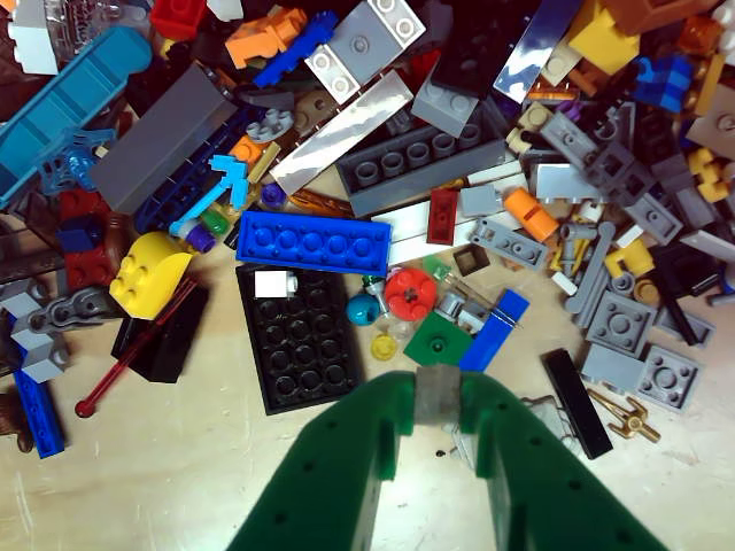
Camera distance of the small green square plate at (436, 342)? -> 172 millimetres
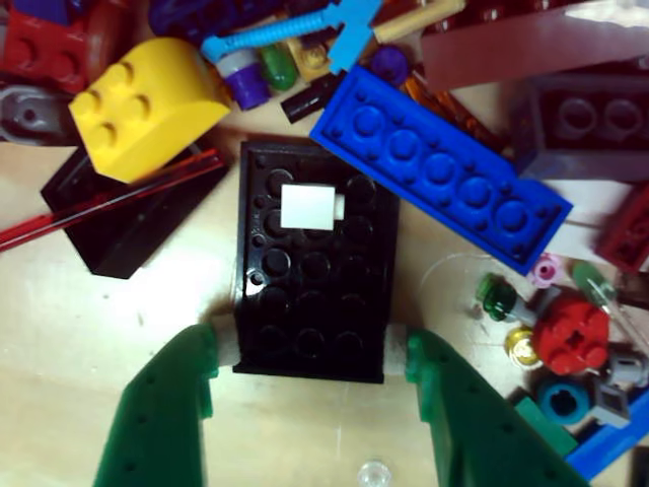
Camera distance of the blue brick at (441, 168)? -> 85 millimetres
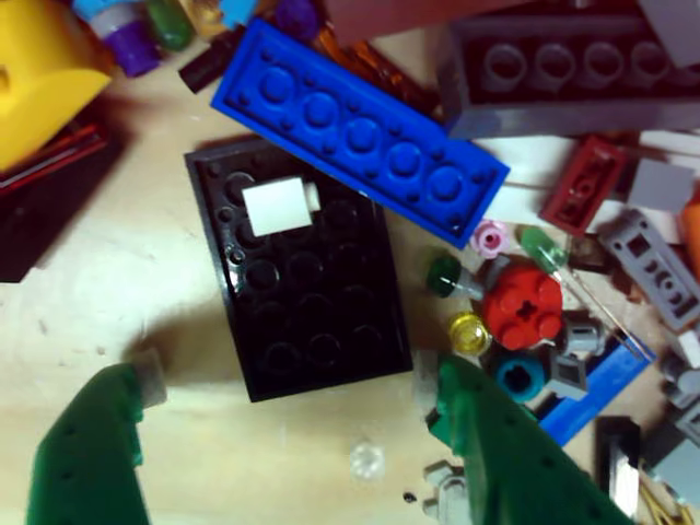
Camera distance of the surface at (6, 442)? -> 110 millimetres
